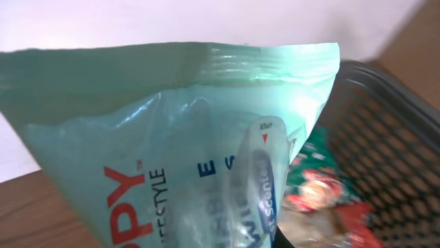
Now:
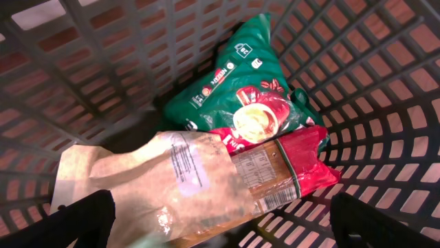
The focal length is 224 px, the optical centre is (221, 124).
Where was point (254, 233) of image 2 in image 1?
out of view
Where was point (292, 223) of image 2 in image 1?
out of view
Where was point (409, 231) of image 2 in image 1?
on the gripper
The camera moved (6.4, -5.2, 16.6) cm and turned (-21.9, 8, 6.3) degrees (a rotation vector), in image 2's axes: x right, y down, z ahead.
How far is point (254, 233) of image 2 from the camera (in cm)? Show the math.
Same point in image 1: out of view, so can't triangulate
Depth ≈ 27.4 cm
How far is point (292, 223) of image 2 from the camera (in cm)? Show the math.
Same point in image 1: out of view, so can't triangulate
Depth ≈ 25.5 cm
